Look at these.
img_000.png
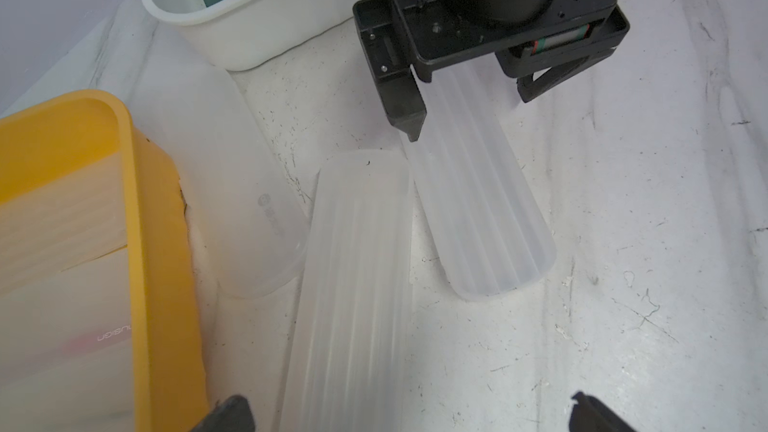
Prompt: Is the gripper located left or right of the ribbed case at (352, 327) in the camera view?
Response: right

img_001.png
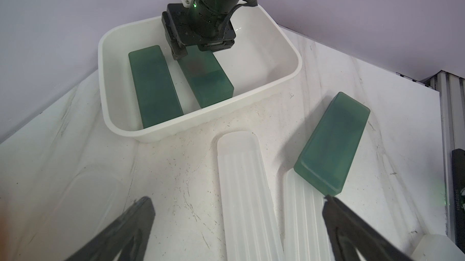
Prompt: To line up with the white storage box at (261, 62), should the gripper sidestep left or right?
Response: right

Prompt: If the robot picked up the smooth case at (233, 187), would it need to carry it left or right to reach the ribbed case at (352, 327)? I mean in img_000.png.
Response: right

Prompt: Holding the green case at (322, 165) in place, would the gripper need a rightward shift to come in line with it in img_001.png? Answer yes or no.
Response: yes

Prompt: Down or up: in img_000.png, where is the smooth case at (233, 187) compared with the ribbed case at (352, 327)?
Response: up

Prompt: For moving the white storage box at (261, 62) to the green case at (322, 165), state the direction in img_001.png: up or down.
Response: down

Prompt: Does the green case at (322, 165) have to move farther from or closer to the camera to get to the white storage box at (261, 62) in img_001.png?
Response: farther

